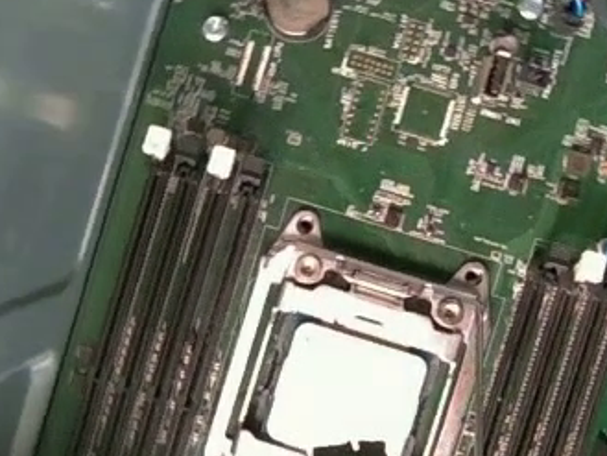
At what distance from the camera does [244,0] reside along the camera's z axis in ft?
0.764

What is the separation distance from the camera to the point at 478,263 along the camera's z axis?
9.14 inches

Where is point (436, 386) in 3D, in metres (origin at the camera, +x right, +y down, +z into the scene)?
(0.042, 0.050, 0.232)

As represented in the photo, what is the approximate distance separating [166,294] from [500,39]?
0.131 metres

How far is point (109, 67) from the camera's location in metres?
0.207

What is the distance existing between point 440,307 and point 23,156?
0.423 ft

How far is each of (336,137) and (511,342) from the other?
0.085 metres

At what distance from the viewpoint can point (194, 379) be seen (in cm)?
23.9

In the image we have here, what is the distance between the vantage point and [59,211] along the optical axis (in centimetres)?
20.4

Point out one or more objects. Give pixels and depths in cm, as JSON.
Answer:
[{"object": "motherboard", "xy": [462, 104], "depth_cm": 23.1}]

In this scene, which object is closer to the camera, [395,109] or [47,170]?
[47,170]

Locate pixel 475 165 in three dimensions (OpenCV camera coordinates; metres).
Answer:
(0.055, -0.020, 0.232)

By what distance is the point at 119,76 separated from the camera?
0.217 meters

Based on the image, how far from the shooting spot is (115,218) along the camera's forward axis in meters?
0.238

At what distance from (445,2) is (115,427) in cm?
17.2

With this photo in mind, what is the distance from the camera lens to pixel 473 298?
0.754 ft

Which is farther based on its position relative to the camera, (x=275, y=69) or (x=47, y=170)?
(x=275, y=69)

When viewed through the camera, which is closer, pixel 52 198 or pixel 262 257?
pixel 52 198
